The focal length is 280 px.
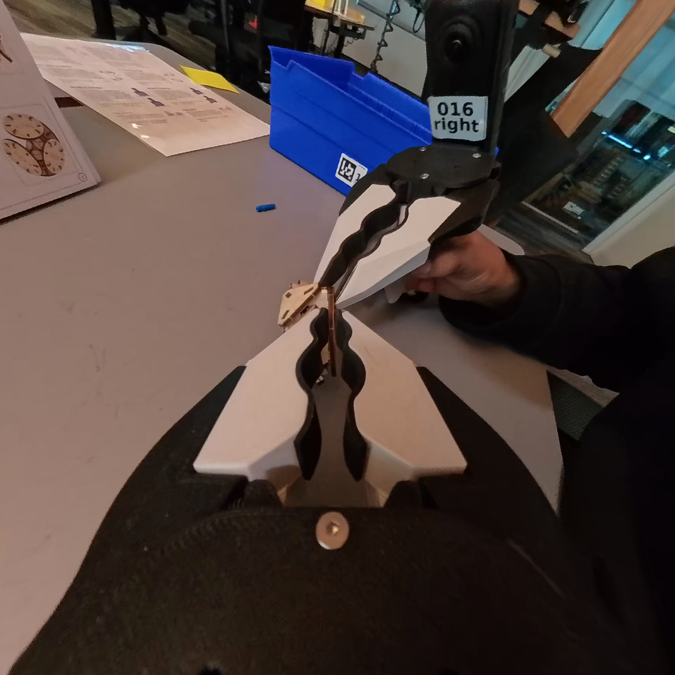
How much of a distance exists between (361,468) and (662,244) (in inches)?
147.77

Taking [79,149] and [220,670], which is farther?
[79,149]

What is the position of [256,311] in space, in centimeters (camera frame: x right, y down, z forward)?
(-6.3, -2.0, 22.1)

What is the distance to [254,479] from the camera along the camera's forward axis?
63mm

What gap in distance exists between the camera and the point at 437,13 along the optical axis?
14.8 cm

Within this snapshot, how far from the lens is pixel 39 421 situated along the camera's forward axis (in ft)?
0.447

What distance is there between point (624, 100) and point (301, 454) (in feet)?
18.945

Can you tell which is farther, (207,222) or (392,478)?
(207,222)

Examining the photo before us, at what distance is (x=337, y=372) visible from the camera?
8.31 inches

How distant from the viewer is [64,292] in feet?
0.585

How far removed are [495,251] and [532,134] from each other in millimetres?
2163

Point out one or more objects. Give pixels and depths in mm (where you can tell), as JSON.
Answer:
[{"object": "disc", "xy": [331, 329]}, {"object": "small blue peg", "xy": [265, 208], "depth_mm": 305}, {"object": "blue bin", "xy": [329, 121], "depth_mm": 340}, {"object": "grey table", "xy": [146, 291], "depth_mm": 199}]

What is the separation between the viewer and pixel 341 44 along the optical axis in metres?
3.533

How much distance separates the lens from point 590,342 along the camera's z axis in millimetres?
279

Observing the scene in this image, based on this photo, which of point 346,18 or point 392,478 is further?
point 346,18

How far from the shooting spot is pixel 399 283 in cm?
18.9

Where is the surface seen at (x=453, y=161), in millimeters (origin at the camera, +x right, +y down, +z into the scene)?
(80, -121, 195)

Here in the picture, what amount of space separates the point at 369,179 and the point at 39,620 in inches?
10.84
